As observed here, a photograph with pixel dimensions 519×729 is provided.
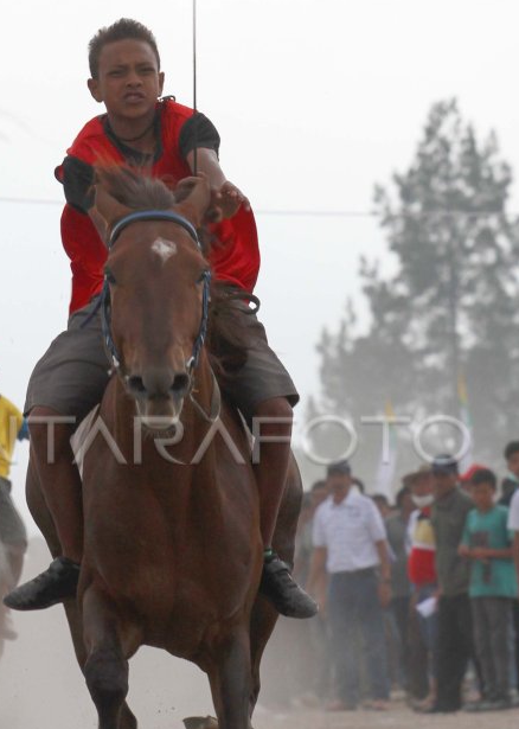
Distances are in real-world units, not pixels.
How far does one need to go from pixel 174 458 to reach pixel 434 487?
2879 centimetres

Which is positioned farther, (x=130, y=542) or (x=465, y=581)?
(x=465, y=581)

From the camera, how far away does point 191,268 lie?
521 inches

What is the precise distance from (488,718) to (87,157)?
2293cm

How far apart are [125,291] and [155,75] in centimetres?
320

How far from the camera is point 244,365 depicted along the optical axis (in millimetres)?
15489

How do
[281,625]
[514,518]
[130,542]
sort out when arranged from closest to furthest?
[130,542]
[514,518]
[281,625]

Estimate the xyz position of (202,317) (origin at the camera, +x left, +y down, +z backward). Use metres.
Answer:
(0.20, -0.16, -13.50)

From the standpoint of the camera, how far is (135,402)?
13.5m

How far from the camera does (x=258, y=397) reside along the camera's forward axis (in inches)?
613

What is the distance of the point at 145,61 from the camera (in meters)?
15.9

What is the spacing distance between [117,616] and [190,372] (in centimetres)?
233

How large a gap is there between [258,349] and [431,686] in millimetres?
30793

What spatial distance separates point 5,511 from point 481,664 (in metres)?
9.75

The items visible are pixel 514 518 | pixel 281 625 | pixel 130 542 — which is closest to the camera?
pixel 130 542

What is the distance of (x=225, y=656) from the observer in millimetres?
14935

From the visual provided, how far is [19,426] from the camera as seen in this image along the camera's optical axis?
31.7 metres

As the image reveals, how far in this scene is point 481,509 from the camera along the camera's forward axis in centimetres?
4090

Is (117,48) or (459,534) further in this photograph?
(459,534)

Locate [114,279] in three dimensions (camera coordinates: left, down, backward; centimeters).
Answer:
(49, -29, -1315)

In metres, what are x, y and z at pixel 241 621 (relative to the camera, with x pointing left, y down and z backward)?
(0.07, 0.99, -15.06)

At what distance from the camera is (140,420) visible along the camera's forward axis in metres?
12.8
